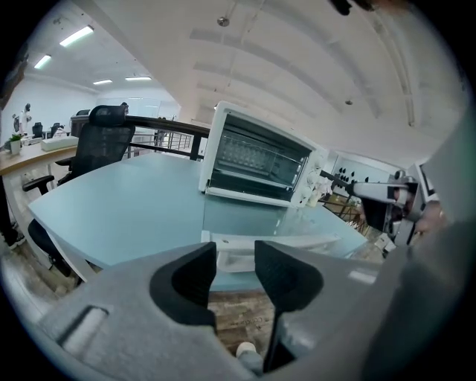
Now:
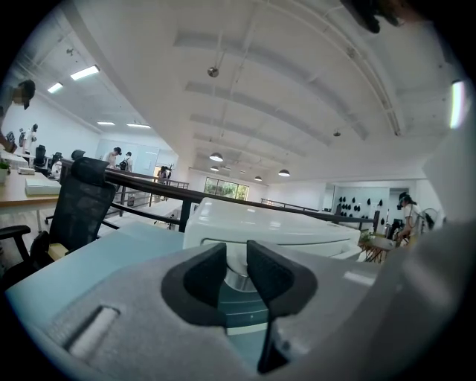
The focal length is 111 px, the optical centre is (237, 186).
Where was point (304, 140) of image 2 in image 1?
[316, 101]
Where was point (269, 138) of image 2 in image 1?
[279, 93]
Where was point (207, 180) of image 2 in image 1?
hidden
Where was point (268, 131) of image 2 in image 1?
[279, 85]
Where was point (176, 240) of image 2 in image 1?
[189, 163]
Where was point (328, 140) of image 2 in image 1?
[340, 107]
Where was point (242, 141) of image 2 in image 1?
[250, 93]
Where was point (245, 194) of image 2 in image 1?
hidden
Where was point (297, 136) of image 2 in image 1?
[309, 96]
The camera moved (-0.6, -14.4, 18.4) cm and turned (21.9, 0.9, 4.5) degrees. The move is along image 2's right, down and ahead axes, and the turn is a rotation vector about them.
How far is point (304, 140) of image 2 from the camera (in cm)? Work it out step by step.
Match in image 1: (316, 101)
Lens distortion: too large to triangulate
Depth by eye ~ 366.5 cm
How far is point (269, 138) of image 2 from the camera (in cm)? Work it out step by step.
Match in image 1: (279, 93)
Lens distortion: too large to triangulate
Depth by eye ~ 409.8 cm
